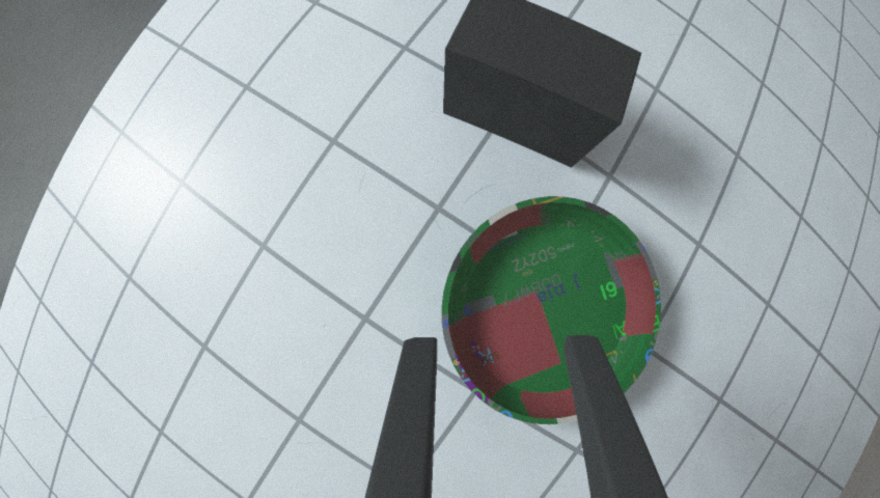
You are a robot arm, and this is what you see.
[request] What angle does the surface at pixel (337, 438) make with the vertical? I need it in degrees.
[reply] 90
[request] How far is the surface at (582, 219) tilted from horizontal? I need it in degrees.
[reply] 62
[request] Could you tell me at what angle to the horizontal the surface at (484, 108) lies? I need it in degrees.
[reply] 90
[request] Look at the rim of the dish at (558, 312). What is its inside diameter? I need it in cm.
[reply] 9
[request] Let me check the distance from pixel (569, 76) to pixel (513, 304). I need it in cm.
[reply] 9
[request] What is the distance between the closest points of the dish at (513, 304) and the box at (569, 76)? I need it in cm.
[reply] 2
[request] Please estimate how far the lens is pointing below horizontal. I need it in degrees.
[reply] 86
